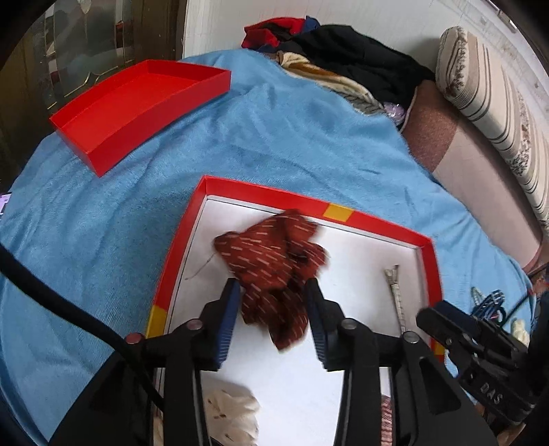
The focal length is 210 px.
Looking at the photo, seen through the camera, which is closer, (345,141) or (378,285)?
(378,285)

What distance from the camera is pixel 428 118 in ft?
1.074

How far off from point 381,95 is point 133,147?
49.9cm

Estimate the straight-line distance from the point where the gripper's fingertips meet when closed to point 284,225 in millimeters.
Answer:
42

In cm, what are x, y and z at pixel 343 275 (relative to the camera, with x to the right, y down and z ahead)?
(6.3, 4.0, 17.8)

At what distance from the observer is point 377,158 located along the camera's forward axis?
0.290 metres

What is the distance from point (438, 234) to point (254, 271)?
0.990 feet

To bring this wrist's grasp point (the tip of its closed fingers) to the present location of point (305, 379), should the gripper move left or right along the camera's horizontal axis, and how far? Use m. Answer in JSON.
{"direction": "right", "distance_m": 0.024}

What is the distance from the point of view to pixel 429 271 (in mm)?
197

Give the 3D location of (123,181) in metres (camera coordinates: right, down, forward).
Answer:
(-0.149, -0.049, 0.169)

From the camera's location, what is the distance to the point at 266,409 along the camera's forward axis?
109mm

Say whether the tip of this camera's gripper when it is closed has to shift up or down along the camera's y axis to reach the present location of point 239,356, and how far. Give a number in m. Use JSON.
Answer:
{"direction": "down", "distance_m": 0.053}

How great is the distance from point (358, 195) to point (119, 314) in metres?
0.271

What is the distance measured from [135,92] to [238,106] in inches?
7.88

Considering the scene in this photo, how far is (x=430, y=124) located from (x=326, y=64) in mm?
273

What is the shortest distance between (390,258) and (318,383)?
0.479ft

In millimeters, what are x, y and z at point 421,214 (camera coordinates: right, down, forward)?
(223, -24, 259)

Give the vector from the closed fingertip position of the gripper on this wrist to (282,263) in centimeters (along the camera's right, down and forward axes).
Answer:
(0.6, -1.4, 0.3)

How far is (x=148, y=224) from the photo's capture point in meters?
0.158

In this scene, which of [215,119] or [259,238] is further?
[215,119]

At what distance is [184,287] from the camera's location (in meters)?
0.142

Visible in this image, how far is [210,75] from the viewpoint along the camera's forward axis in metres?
0.256

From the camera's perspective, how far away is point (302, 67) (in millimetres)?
352

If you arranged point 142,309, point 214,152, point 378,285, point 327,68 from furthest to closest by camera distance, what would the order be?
1. point 327,68
2. point 214,152
3. point 378,285
4. point 142,309

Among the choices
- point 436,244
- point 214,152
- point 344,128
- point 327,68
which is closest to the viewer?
point 214,152

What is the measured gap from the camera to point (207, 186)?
0.564 feet

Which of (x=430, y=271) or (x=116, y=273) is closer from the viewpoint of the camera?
(x=116, y=273)
